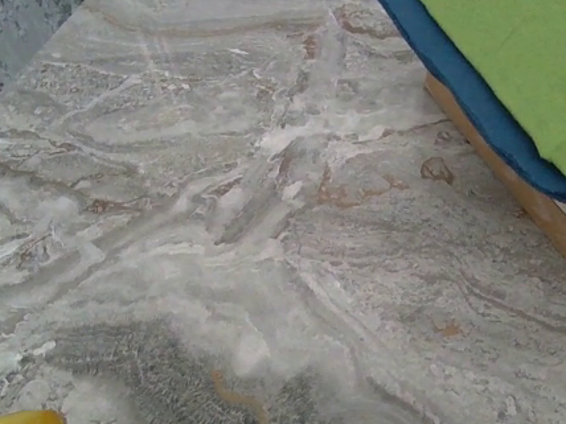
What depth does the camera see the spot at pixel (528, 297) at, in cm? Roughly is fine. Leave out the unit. 17
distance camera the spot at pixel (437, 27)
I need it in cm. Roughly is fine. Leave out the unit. 17
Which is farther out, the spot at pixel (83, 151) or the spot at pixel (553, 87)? spot at pixel (83, 151)
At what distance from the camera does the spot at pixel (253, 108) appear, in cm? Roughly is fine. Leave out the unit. 26
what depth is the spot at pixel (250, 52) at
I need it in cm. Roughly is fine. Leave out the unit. 29
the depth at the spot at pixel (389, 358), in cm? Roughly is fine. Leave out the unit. 16
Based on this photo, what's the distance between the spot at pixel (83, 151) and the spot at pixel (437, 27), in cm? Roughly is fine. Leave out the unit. 17
